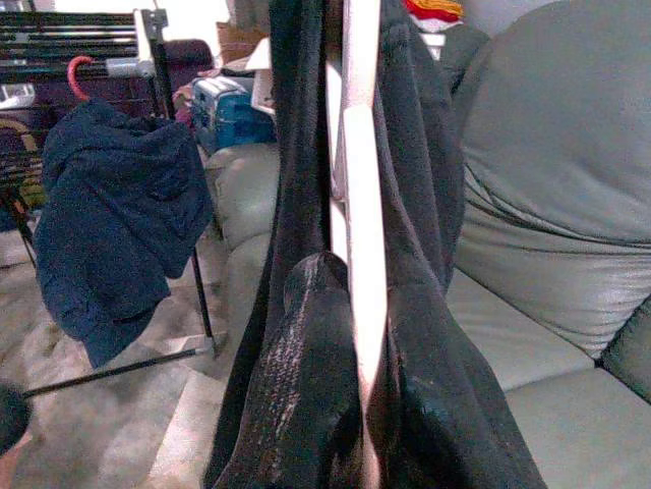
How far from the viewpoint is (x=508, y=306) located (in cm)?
78.6

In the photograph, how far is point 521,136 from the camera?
81.1 centimetres

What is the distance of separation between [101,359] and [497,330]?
0.647 meters

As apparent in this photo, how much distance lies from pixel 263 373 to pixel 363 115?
0.051 m

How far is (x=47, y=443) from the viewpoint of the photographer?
96.0cm

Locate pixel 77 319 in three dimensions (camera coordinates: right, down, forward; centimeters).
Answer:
(-34.2, 10.5, 55.5)

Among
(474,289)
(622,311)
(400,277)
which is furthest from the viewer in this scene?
(474,289)

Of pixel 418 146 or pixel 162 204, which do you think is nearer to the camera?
pixel 418 146

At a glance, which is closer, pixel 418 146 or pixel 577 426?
pixel 418 146

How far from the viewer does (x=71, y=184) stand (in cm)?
55.9

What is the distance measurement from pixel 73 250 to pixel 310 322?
1.987ft

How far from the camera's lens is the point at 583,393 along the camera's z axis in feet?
2.005

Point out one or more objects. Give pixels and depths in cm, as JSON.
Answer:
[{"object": "dark blue garment", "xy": [113, 233], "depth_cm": 60.9}, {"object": "clothes rack", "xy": [103, 40], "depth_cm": 80.4}]

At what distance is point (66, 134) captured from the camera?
565 mm

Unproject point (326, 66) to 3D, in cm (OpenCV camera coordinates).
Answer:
(0.0, -4.9, 11.2)

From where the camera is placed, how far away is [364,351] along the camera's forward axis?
0.065 meters

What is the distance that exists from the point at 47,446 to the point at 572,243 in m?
1.224

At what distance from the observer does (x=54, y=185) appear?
21.80 inches
